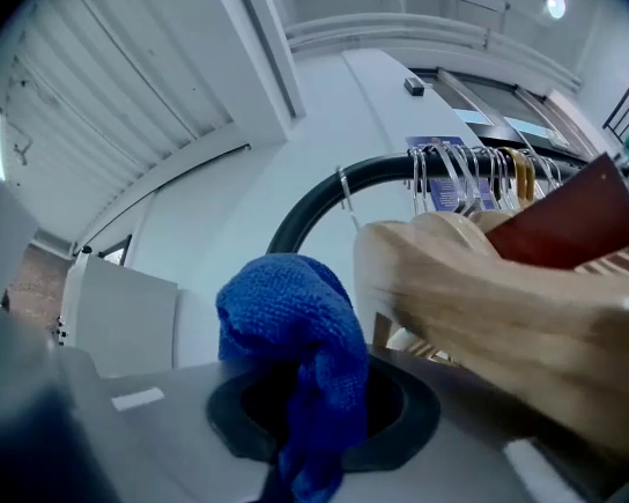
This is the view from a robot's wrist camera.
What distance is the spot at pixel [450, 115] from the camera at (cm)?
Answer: around 69.5 cm
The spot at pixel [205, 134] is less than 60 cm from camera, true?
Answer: nope
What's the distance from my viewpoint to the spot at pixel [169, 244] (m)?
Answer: around 0.871 m
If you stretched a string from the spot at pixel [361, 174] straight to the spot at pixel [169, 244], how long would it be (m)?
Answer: around 1.151 m
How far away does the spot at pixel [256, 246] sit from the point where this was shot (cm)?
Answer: around 68.5 cm
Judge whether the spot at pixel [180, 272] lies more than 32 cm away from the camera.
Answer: yep
